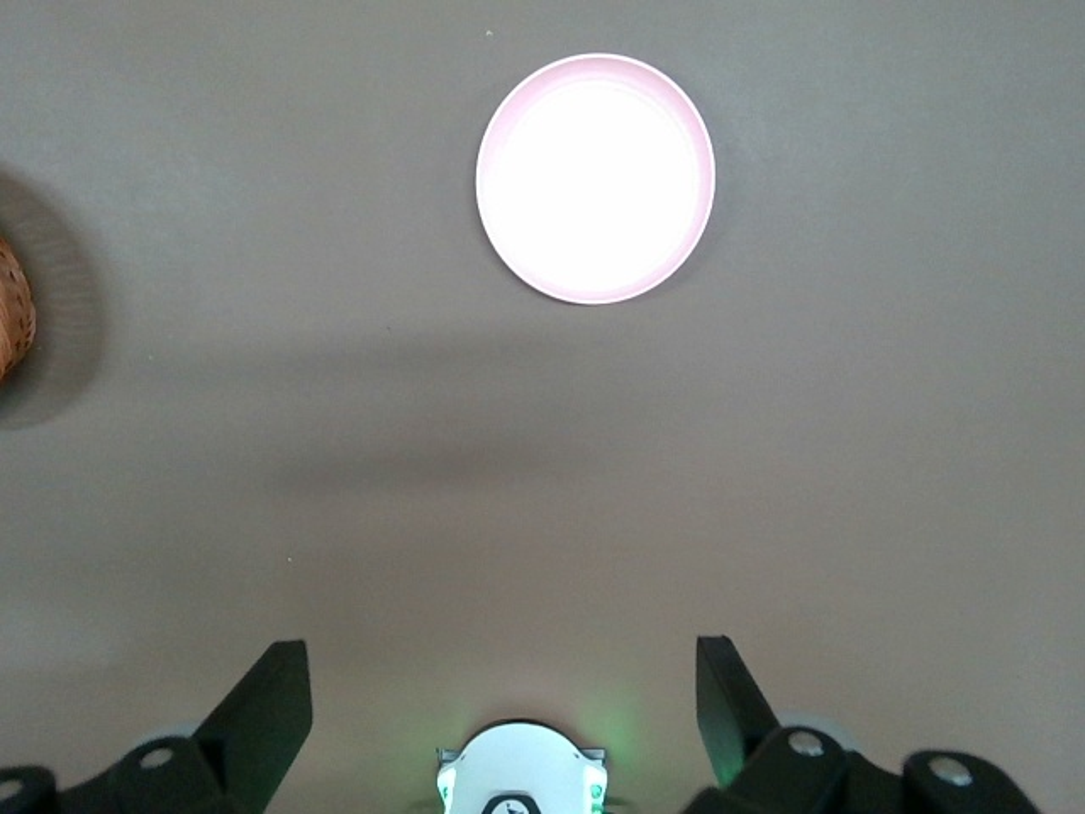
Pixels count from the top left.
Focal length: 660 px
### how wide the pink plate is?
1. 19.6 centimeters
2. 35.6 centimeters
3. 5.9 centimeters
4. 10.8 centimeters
1

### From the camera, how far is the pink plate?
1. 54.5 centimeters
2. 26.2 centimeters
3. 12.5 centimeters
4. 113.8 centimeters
1

